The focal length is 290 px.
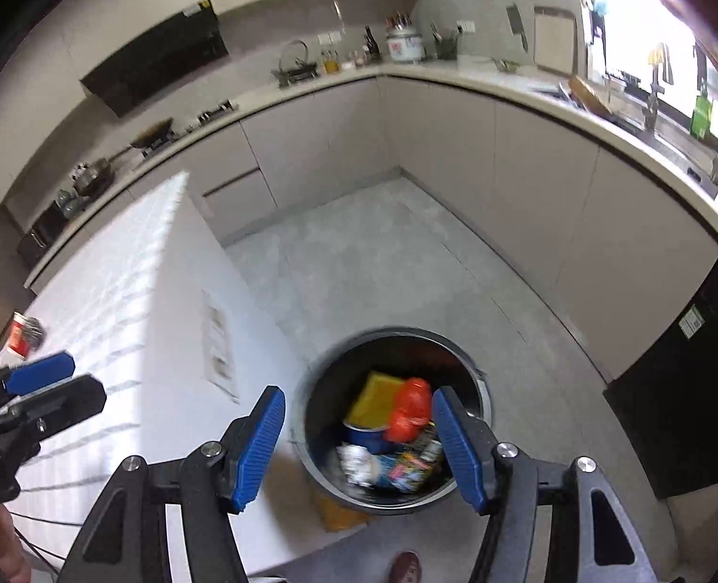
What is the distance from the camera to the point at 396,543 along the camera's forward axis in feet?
2.24

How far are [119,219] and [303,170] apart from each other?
4.406ft

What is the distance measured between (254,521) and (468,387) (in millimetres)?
326

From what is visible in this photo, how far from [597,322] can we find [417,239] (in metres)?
0.97

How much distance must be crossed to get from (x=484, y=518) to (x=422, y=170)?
173.1 cm

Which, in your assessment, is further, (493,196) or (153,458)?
(493,196)

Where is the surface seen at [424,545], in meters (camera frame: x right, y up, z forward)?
(0.219, -0.821, 0.659)

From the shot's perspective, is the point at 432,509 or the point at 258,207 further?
the point at 258,207

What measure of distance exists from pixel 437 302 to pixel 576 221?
67.6 centimetres

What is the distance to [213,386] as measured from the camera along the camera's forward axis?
1.105ft

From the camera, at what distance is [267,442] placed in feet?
0.29

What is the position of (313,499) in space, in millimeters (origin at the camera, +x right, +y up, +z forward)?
(-97, -435, 495)

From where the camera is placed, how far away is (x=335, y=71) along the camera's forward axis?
1.52m

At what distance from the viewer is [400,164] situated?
1818mm

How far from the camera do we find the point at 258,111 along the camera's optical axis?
1.30 meters

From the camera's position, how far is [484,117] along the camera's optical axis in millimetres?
893

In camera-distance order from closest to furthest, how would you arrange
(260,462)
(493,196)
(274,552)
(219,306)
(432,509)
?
(260,462) → (274,552) → (219,306) → (432,509) → (493,196)

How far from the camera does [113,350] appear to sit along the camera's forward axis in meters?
0.20

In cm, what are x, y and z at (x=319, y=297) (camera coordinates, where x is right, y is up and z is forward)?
(-18.4, -2.8, 136.7)

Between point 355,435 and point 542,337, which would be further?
point 542,337

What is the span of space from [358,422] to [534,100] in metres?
0.97

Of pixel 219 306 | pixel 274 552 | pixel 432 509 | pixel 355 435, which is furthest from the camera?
pixel 432 509

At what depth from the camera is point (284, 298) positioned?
1.41 metres
